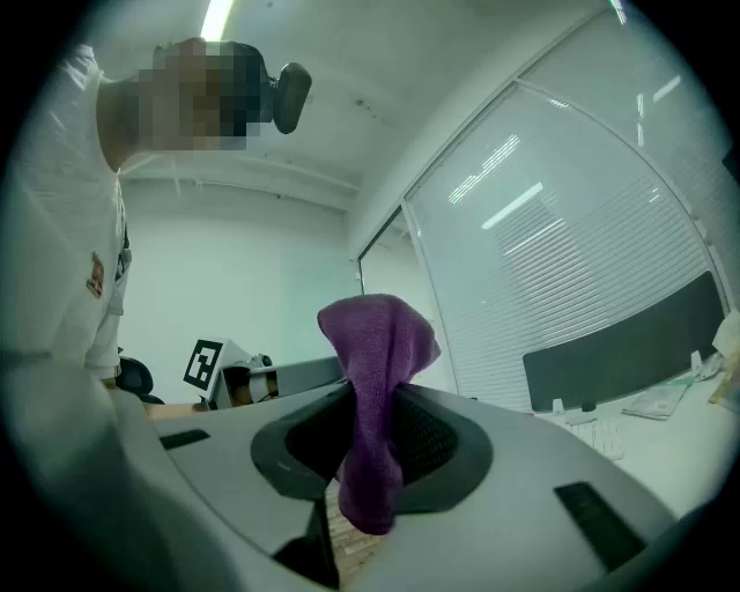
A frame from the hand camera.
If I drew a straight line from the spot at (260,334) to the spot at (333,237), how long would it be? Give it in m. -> Roughly 1.487 m in a straight line.
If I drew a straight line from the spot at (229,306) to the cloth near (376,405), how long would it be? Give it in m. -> Roughly 1.852 m in a straight line.
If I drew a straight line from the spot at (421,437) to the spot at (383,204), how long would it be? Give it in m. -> Roughly 1.908 m in a straight line.
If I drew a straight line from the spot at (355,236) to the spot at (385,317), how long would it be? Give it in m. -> Roughly 2.207 m in a straight line.
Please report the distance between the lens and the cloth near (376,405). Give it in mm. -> About 93 mm.
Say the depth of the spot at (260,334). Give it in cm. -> Maybe 140.4 cm.
